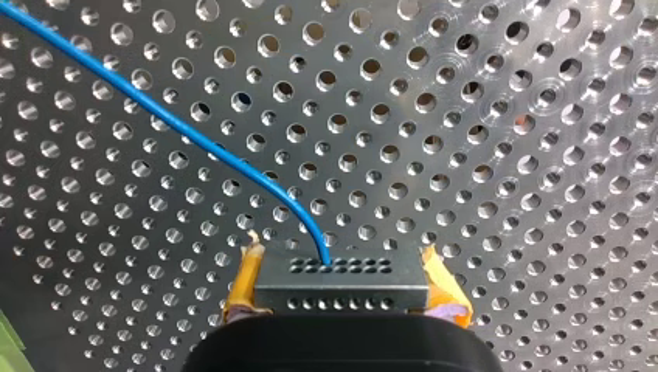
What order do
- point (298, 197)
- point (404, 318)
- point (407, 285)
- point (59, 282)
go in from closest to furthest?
point (404, 318) → point (407, 285) → point (298, 197) → point (59, 282)

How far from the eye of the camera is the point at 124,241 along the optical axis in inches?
9.95

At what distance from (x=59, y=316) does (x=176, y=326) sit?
0.07 m

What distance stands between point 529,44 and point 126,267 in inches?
9.08

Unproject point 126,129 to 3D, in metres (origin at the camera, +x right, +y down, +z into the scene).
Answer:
(-0.100, -0.034, 0.228)

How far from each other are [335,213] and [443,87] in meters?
0.08

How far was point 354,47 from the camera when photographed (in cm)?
19.7

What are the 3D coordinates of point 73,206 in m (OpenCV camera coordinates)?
(-0.134, 0.004, 0.244)

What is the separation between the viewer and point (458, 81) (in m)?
0.20

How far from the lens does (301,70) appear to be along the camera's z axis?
204 mm

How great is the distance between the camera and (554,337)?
26.5 centimetres

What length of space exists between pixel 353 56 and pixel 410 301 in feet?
0.41

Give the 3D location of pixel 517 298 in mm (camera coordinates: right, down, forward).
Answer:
(101, 54, 254)

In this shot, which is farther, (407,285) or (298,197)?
(298,197)

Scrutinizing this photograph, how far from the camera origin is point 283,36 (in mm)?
197

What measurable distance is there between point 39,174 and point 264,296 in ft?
0.61

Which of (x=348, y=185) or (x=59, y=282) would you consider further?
(x=59, y=282)

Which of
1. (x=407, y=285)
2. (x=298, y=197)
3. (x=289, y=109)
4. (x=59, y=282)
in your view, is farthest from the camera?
(x=59, y=282)

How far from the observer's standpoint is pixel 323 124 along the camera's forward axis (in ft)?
0.70

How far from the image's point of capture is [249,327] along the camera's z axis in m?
0.08

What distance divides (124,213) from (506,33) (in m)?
0.20

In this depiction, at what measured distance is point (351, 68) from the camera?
20.2cm

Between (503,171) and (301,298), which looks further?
(503,171)
